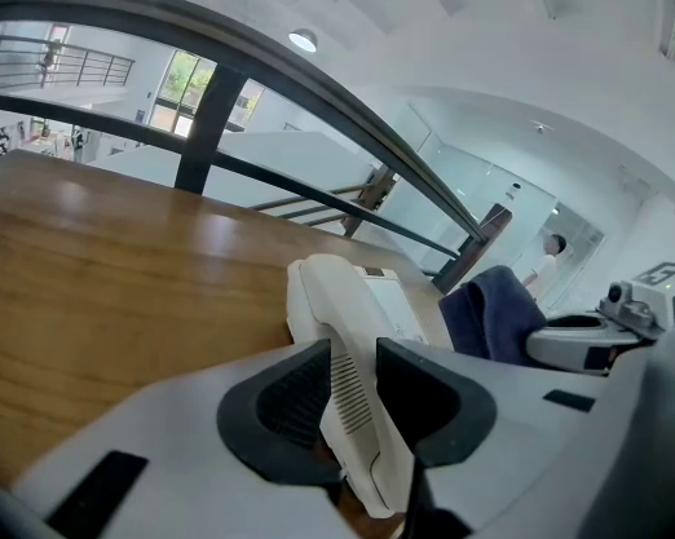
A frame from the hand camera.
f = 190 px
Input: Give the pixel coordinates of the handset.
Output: (326, 305)
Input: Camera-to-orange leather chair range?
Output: Not visible.
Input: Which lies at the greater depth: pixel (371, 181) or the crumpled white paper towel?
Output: Not visible.
